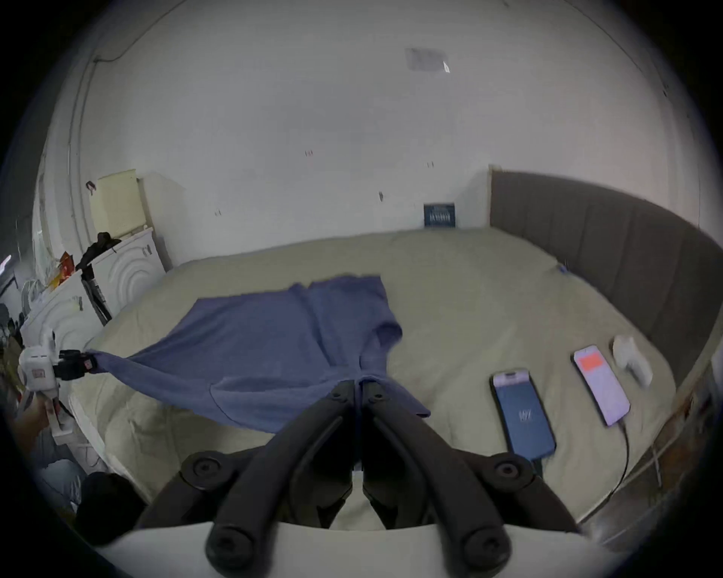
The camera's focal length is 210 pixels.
the depth at the surface at x=217, y=125? A rough figure will do. Answer: 780 millimetres.
Hey, which is nearer the camera, the surface at x=517, y=371 or the surface at x=534, y=238? Answer: The surface at x=517, y=371.
Compute the norm of the vector from the surface at x=534, y=238 to the surface at x=517, y=371. A rough figure will do. Answer: 607 millimetres.
Of the surface at x=311, y=274 and the surface at x=396, y=213, which lies nearer to the camera? Answer: The surface at x=311, y=274.
How far is the surface at x=455, y=155 from me, looking through this camera? A rough figure will do. Answer: 895 millimetres.
Determine the distance from the surface at x=455, y=155 to the surface at x=217, y=125. A rough figure will do. Answer: 1315 millimetres.
Estimate the camera's range to the surface at x=308, y=232. A rough figure will do. Answer: 1116 millimetres.
